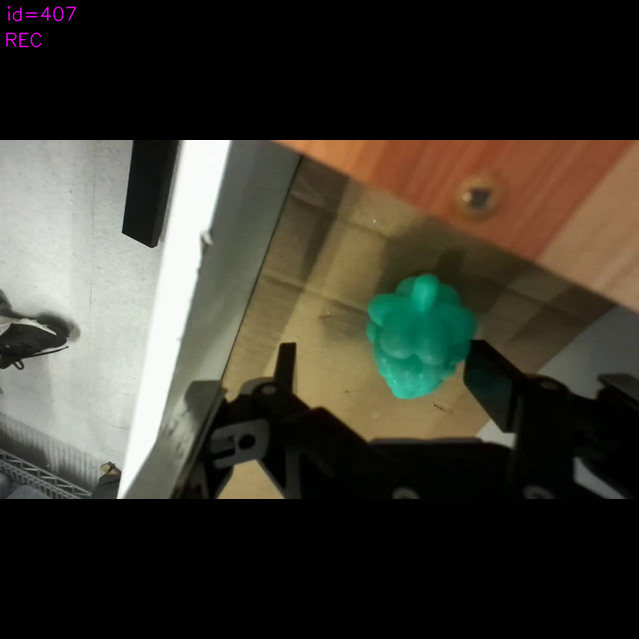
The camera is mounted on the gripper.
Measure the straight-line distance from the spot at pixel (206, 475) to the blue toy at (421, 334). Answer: 93 millimetres
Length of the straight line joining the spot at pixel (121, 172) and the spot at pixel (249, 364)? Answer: 690 millimetres
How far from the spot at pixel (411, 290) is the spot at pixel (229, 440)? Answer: 91 millimetres
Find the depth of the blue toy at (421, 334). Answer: 146 millimetres
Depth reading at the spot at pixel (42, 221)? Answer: 813 millimetres
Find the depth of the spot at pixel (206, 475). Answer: 93 millimetres
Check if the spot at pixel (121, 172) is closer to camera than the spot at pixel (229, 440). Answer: No
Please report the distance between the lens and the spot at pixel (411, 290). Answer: 151 millimetres
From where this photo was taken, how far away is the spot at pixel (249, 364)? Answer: 206 millimetres
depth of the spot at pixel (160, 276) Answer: 104 millimetres
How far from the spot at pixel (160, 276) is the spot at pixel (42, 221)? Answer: 932 millimetres
